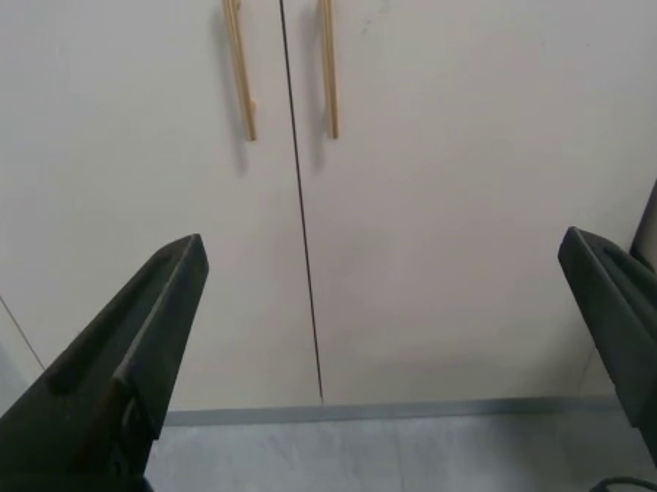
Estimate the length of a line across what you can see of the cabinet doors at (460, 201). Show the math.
Real size: about 40.1 cm
Edges: (302, 201), (646, 201)
Apparent size = 646 - 302 = 344 px
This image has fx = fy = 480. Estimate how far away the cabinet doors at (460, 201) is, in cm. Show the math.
Distance from the camera = focal length * real size / apparent size = 480 * 40.1 / 344 = 56.0 cm
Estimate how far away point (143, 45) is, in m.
0.445
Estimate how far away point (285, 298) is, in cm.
62.9
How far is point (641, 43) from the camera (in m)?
0.451
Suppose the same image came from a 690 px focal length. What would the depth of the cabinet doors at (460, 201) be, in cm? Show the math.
Distance from the camera = focal length * real size / apparent size = 690 * 40.1 / 344 = 80.4 cm
